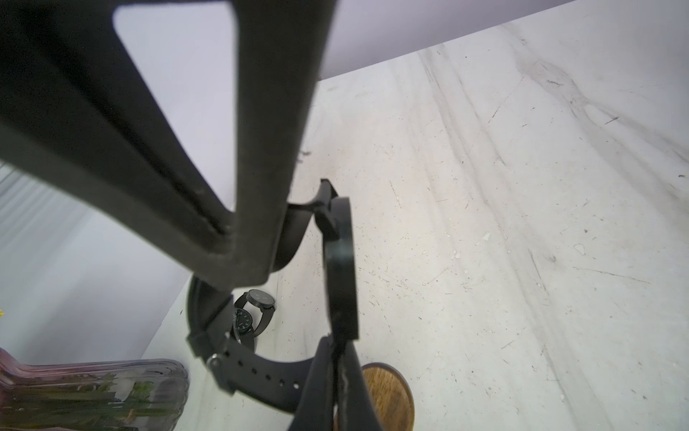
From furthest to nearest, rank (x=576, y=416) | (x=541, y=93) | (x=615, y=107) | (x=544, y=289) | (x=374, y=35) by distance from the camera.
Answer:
(x=374, y=35) → (x=541, y=93) → (x=615, y=107) → (x=544, y=289) → (x=576, y=416)

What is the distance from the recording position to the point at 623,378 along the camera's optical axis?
0.567 ft

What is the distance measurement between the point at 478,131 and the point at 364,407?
37.0cm

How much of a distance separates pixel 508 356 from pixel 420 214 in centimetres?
16.4

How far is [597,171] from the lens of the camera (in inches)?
9.64

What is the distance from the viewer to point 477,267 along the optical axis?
25.5 cm

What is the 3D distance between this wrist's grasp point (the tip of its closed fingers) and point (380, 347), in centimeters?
19.3

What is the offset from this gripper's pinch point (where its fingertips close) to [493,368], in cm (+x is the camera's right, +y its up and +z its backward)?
(13.4, -7.6, -11.4)

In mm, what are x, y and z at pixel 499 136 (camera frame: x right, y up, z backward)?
(213, 94, -320)

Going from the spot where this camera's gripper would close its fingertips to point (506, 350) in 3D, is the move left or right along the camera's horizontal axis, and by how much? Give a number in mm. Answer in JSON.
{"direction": "right", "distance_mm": 146}

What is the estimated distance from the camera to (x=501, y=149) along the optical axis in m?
0.31

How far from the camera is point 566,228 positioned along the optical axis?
0.23 metres

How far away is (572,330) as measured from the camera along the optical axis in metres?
0.20

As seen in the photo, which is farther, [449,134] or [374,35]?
[374,35]

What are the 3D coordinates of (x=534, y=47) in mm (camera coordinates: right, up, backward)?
(295, 233, -365)

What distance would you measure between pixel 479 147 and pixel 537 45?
0.19 meters

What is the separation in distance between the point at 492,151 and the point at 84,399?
0.56 metres

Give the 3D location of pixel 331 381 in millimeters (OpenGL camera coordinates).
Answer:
(-2, -46, -70)

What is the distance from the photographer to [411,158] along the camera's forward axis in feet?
1.24

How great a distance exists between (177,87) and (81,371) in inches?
18.30

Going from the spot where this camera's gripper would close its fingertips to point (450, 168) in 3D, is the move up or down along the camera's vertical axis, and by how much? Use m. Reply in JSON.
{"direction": "up", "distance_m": 0.107}

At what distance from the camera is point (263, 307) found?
0.33m

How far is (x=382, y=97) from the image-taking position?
0.50m

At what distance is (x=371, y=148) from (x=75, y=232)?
1.677 ft

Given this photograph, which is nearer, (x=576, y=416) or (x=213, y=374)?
(x=213, y=374)

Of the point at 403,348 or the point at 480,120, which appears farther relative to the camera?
the point at 480,120

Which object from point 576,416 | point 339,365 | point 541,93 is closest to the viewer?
point 339,365
